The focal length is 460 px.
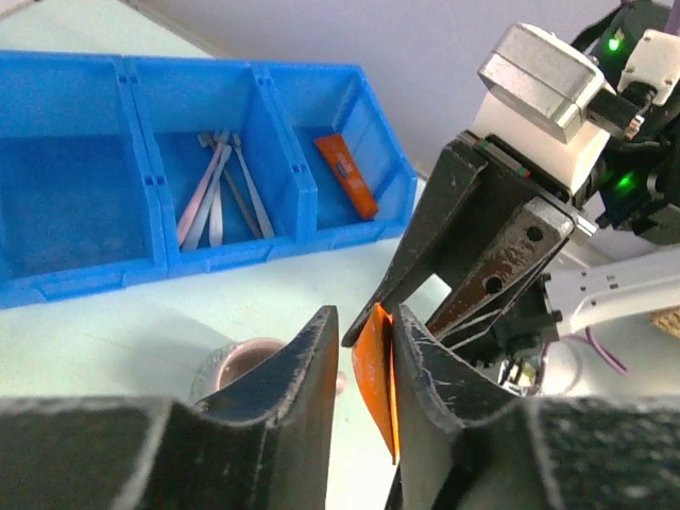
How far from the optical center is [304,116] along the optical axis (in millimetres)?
673

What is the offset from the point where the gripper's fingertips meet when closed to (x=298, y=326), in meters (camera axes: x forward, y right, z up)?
(0.398, -0.057, -0.066)

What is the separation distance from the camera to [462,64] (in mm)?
658

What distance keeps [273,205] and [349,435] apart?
11.23 inches

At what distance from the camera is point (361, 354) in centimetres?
14.1

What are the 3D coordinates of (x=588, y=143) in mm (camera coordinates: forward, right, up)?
(186, 105, 47)

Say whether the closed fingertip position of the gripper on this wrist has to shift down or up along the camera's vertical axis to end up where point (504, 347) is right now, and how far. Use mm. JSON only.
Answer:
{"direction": "down", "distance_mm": 88}

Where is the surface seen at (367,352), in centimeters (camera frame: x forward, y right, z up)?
(13.9, 0.8, -3.0)

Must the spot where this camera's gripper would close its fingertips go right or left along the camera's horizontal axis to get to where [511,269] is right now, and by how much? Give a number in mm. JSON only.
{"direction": "right", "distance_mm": 73}

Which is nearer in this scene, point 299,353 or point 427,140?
point 299,353

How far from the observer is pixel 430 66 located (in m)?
0.68

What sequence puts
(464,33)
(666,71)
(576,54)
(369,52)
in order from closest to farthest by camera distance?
(576,54), (666,71), (464,33), (369,52)

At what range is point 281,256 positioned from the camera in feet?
1.81

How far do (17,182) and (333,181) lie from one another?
14.88 inches

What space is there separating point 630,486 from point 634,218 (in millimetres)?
304

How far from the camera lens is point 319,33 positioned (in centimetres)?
71.1

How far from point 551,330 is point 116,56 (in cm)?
56.0

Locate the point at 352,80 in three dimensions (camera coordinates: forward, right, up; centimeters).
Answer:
(64.5, 1.8, 24.7)

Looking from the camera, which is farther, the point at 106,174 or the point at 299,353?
the point at 106,174

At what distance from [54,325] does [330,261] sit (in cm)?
31.1

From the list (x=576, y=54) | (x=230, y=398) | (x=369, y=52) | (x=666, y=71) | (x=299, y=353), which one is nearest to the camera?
(x=230, y=398)

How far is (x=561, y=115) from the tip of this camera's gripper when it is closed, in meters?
0.10

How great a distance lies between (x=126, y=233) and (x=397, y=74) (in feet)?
1.50

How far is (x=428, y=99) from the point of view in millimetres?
721

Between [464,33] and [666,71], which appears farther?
[464,33]

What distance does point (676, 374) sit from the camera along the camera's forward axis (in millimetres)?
711

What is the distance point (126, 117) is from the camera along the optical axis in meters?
0.48
